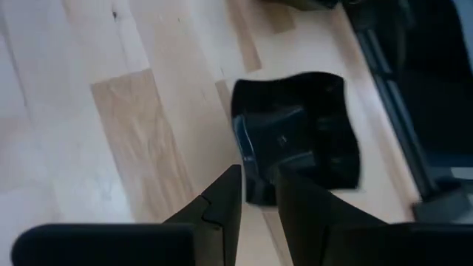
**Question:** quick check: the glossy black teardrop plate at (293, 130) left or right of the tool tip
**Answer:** Right, I think.

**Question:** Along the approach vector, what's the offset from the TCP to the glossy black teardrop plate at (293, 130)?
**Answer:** Approximately 8.5 centimetres.

